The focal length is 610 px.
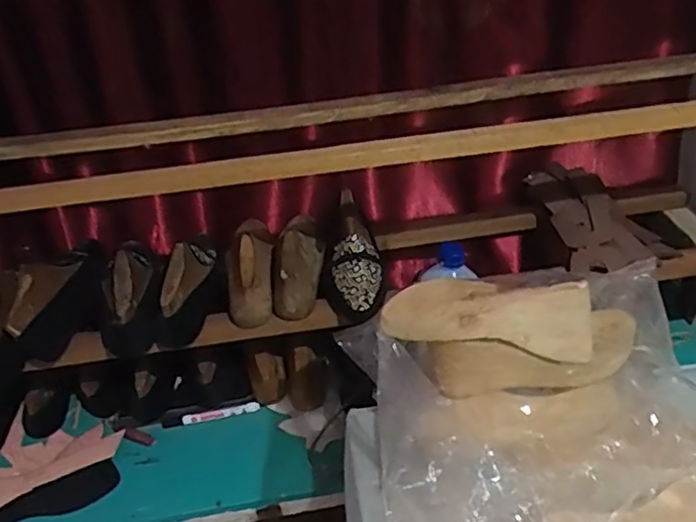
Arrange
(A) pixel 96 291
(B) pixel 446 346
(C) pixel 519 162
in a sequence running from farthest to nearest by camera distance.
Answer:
(C) pixel 519 162 > (A) pixel 96 291 > (B) pixel 446 346

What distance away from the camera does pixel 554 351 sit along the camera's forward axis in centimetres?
61.1

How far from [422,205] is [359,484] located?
1.779 feet

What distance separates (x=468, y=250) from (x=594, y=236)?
212mm

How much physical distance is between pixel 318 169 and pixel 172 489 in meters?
0.505

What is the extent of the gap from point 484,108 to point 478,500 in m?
0.615

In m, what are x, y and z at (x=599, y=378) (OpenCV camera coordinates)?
(0.258, 0.121, 0.628)

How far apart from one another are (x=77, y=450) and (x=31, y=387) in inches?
4.73

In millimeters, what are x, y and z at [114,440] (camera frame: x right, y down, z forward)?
(-351, 270, 922)

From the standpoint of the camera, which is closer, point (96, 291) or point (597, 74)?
point (96, 291)

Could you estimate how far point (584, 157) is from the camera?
1066 millimetres

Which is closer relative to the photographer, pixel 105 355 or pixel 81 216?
pixel 105 355

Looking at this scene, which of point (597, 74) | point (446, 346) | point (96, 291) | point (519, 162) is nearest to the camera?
point (446, 346)

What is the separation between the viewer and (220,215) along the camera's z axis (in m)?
1.105

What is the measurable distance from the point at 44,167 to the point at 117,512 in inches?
18.79

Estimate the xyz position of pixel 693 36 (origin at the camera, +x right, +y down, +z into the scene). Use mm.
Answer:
(591, -385, 1047)

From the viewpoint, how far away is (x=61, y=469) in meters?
0.891

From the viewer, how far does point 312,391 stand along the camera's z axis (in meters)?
0.940

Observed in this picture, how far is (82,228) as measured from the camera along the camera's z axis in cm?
106.2

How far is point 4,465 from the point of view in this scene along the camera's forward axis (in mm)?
898

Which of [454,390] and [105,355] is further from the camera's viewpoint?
[105,355]

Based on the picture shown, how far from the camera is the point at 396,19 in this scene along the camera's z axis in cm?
94.0

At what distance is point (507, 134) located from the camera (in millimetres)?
705
